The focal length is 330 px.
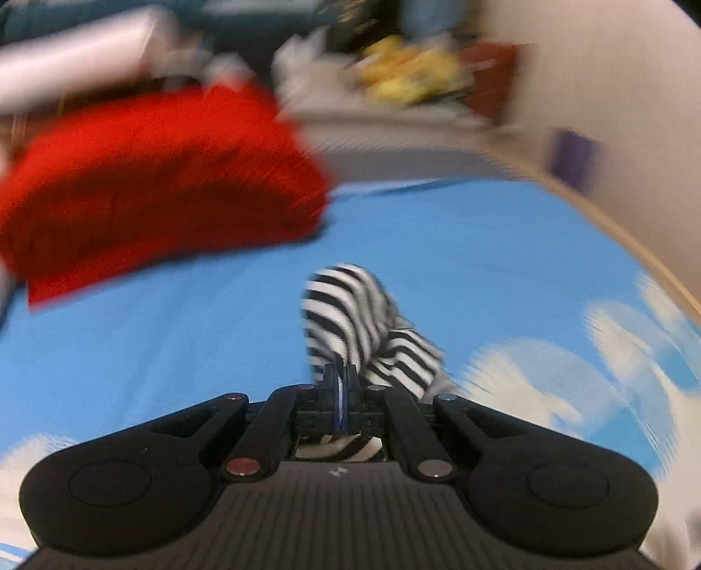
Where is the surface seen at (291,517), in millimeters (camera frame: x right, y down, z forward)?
(-9, 38, 48)

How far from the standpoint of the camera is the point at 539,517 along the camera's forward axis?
42 millimetres

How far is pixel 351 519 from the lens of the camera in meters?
0.048

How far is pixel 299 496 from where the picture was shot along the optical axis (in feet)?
0.174

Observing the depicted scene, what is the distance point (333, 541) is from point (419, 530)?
14 millimetres

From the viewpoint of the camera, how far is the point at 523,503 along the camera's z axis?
0.046 metres

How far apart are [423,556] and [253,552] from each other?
0.086ft

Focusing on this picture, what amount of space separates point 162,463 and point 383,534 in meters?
0.046

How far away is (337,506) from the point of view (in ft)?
0.168

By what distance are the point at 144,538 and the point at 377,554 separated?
37mm

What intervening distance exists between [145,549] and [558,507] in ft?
0.233

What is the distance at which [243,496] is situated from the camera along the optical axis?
0.170 feet

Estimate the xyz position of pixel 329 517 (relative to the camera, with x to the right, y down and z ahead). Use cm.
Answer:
(-0.2, 3.8, 4.8)

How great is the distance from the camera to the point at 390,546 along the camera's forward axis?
0.136 ft

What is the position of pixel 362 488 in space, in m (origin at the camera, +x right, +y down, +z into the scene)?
(0.003, 0.037, 0.056)

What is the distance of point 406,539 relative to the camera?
4.3 cm

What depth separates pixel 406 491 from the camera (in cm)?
5.5
